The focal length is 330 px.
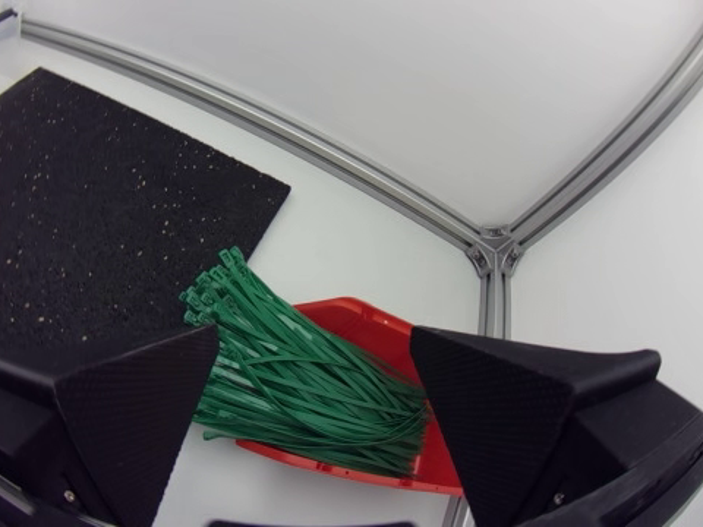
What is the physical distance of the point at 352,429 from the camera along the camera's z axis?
276mm

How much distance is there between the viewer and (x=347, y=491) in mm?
302

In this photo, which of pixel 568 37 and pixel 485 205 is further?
pixel 485 205

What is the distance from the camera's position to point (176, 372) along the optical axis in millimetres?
81

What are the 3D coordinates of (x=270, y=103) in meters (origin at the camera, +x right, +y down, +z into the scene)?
(-0.130, -0.263, 0.490)

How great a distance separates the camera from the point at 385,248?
49.2cm

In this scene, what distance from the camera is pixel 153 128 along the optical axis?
0.40 m

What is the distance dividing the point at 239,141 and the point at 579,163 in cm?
53.5

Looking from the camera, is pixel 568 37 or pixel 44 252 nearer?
pixel 44 252

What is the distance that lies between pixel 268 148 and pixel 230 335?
34.7cm

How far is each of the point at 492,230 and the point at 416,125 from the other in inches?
9.12

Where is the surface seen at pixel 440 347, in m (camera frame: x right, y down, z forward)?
(0.027, 0.026, 0.098)

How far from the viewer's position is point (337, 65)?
1.378 feet

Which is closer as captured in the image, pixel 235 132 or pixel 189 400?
pixel 189 400

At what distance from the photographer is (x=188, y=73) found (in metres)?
0.45

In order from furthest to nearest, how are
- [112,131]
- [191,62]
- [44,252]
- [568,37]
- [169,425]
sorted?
[191,62]
[112,131]
[568,37]
[44,252]
[169,425]

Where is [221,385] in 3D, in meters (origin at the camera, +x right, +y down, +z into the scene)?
(-0.097, 0.095, 0.230)

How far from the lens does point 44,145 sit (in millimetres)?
300

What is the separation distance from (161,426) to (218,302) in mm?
187

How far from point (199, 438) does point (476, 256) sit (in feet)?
1.64

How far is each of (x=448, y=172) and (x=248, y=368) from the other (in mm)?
427

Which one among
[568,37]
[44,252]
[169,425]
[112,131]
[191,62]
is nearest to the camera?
[169,425]

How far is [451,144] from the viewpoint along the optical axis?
47.2cm
